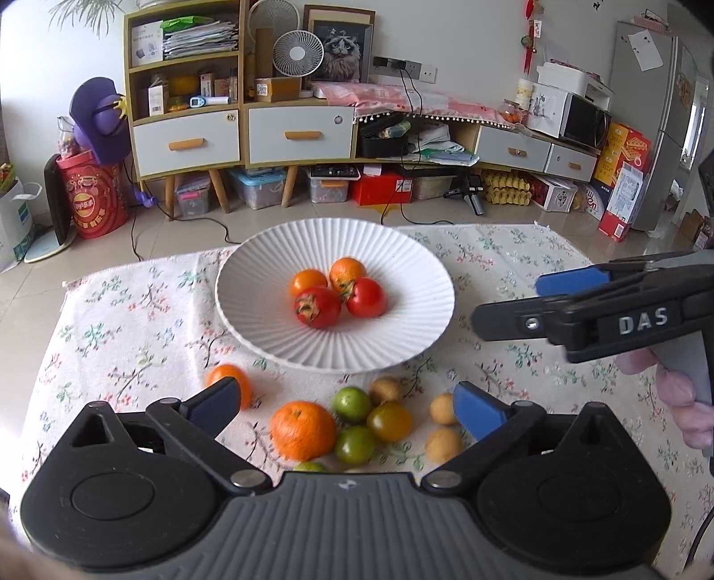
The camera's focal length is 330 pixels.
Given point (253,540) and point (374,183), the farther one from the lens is point (374,183).
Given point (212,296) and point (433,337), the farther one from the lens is point (212,296).
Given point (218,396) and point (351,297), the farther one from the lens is point (351,297).
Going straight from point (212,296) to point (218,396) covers 9in.
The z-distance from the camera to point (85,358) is 9in.
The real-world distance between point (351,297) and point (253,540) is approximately 9in.
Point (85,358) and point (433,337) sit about 12in from each other.
